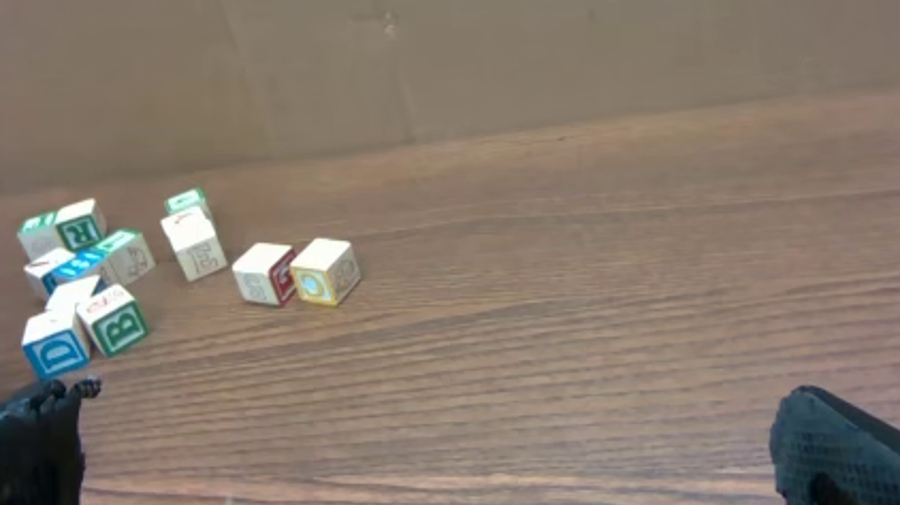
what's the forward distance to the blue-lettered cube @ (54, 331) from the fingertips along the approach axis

Around 27.3 cm forward.

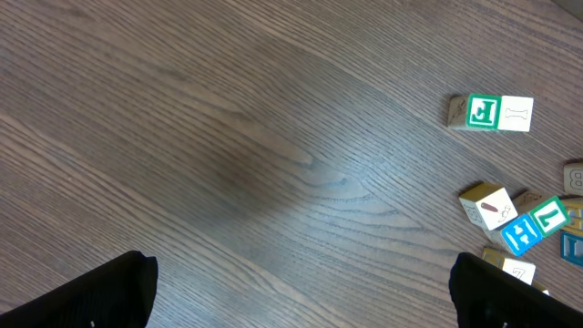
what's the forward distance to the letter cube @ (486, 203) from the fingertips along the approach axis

Around 15.6 cm forward.

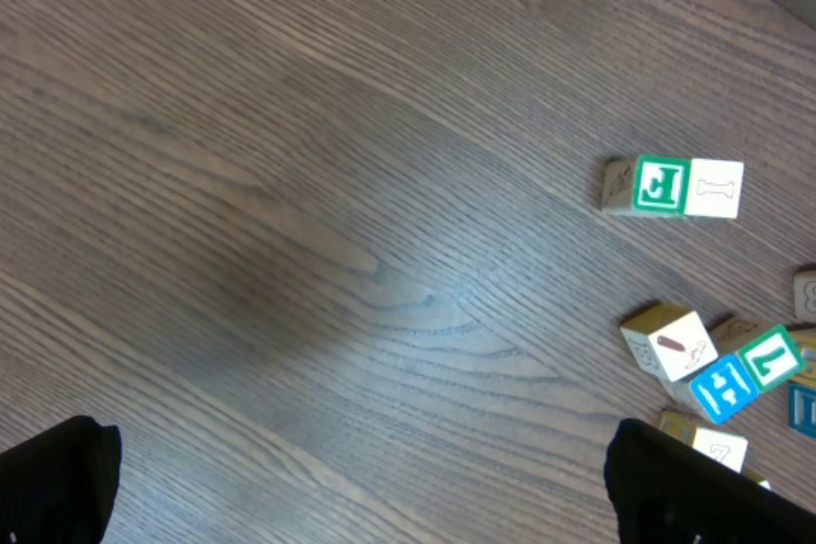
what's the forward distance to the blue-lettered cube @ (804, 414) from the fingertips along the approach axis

Around 15.3 cm forward.

